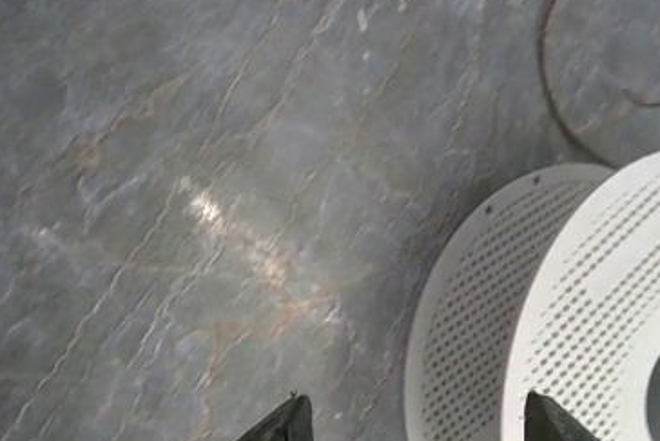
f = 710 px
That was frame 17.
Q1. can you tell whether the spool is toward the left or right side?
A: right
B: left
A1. A

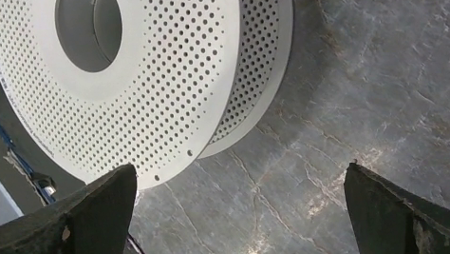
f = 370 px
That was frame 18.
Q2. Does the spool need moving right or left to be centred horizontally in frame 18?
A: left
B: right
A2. B

